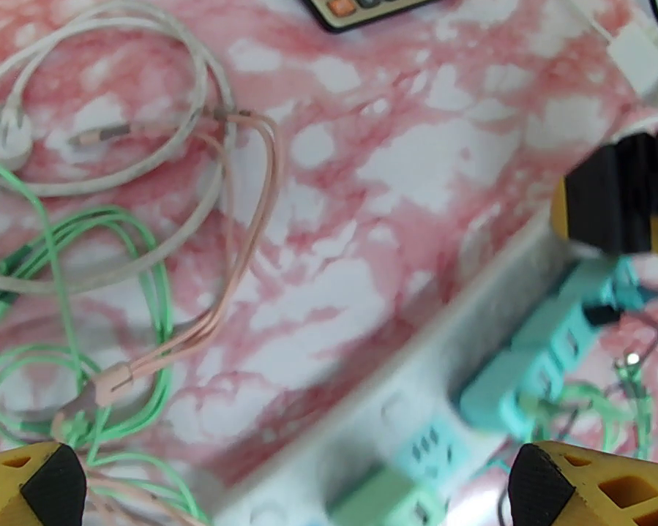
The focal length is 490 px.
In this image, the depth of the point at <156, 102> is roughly 27cm.
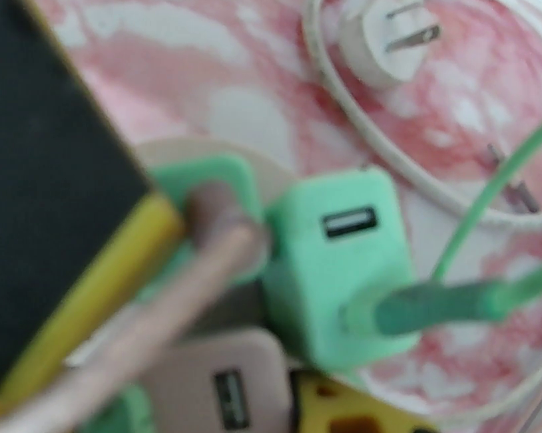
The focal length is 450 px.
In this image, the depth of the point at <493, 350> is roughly 17cm.
